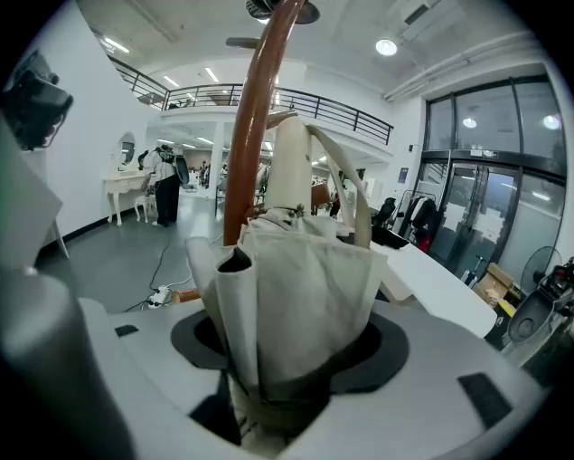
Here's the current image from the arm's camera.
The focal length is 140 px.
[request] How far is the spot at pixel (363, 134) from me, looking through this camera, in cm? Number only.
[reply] 320.4
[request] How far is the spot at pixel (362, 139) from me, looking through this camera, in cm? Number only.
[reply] 308.0
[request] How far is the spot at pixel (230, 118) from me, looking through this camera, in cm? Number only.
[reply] 291.0
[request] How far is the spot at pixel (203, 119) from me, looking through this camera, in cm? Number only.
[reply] 287.1
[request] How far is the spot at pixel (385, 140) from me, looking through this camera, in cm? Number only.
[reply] 323.8
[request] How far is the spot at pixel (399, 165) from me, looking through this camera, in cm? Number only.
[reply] 291.9
